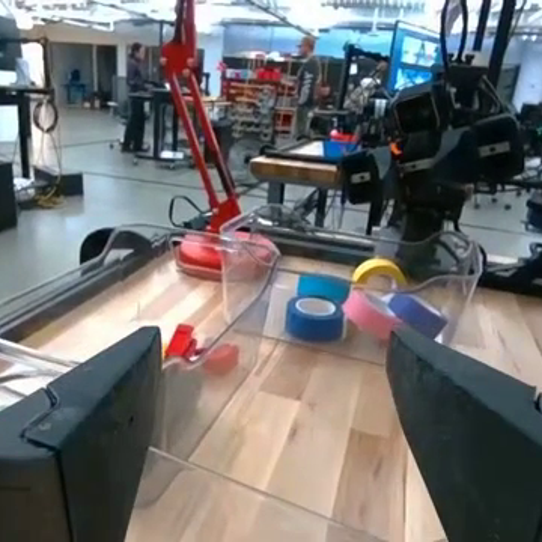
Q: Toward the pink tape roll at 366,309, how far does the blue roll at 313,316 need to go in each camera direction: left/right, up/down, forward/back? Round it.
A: 0.06 meters to the right, then 0.01 meters up, then 0.01 meters forward
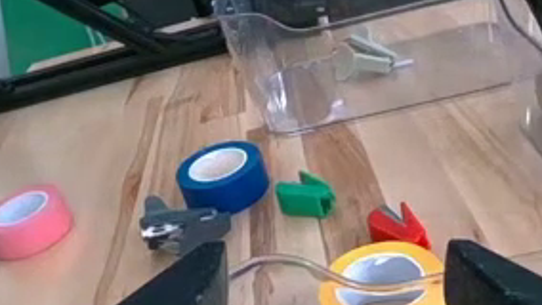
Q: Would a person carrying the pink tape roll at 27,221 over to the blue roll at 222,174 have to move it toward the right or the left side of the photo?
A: right
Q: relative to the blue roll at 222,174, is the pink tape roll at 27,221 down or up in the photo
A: down
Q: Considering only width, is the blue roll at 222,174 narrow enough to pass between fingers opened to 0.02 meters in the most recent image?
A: no
